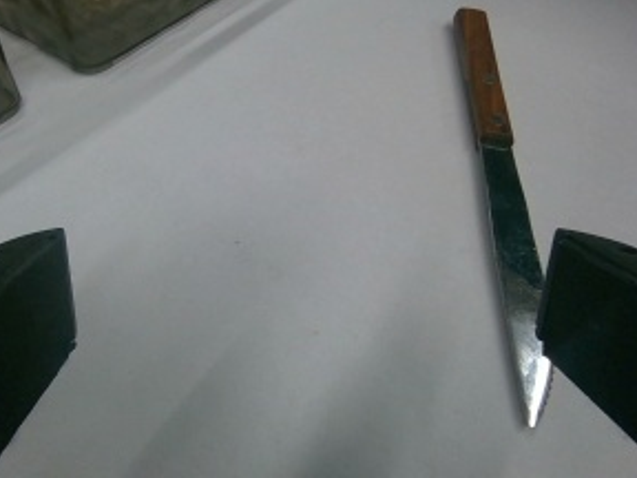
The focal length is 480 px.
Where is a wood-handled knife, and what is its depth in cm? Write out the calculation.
Position in the image: (500, 167)
Opposite edges: (488, 219), (528, 212)
Size in the image = √((528 − 488)² + (219 − 212)²) = 41 px
Actual size ≈ 1.5 cm
Distance from the camera = focal length × actual size / size in the image = 480 × 1.5 / 41 = 17.6 cm
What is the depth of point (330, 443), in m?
0.125
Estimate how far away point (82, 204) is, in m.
0.169
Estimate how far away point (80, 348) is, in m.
0.137
